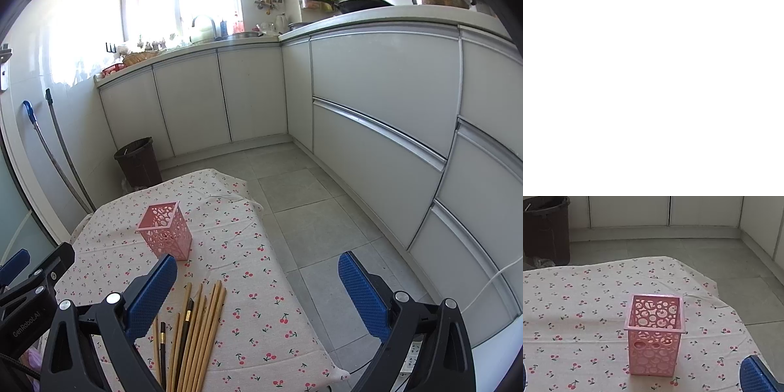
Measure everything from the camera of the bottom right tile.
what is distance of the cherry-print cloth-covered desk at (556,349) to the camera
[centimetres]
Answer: 42.7 centimetres.
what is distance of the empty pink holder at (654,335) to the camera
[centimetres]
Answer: 33.2 centimetres.
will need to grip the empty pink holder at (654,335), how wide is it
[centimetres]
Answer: 6.9 centimetres.
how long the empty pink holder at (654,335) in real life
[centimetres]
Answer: 12.0 centimetres.
